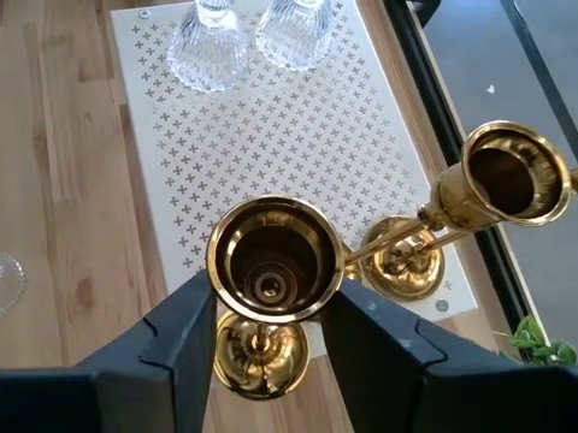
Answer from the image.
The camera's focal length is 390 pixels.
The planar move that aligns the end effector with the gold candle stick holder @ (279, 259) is 0.002 meters right and 0.003 meters up.
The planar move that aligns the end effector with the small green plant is 0.287 meters right and 0.190 meters down.
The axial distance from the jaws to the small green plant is 0.195 meters.
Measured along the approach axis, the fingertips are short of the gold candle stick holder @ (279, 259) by 0.009 meters.
